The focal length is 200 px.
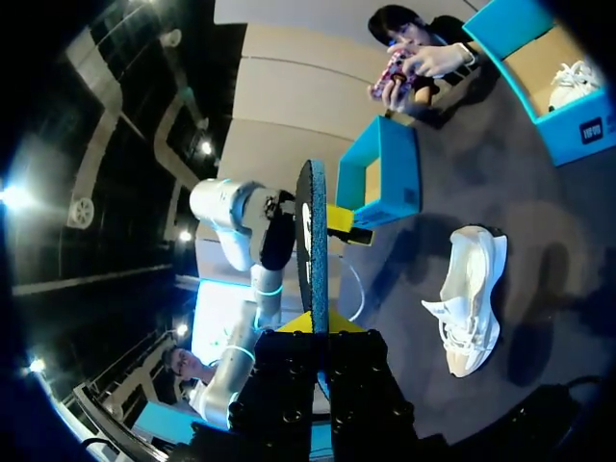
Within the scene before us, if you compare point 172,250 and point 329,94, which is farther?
point 172,250

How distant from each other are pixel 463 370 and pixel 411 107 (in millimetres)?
642

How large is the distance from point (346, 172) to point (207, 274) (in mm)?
1792

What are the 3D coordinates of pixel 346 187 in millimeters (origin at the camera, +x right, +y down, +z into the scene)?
(112, -220, 876)

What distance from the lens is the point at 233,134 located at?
2.000m

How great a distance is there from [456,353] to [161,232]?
5673 mm

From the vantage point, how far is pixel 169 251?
440.8 centimetres

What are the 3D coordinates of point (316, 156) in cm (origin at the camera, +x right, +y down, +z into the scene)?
(-6.4, -93.9, 224.0)

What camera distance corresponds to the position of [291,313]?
6.648 ft

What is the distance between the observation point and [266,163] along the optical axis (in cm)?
212.9

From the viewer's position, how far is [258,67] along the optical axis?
150.5 cm

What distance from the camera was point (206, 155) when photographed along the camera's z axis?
4488 millimetres

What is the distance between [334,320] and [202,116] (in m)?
5.670

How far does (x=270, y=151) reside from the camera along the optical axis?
2.123m

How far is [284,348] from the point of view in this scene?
0.254 ft

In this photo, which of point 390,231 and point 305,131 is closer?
point 390,231

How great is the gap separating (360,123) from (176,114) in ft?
13.326

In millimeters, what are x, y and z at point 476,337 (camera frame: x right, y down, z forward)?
(250, 162, 224)

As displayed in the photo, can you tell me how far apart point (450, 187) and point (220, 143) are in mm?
5602

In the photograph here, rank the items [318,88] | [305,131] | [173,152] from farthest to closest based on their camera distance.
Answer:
[173,152], [305,131], [318,88]

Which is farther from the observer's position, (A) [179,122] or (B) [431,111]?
(A) [179,122]

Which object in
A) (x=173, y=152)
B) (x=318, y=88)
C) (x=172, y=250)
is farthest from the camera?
(x=172, y=250)

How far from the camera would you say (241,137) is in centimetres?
202.6
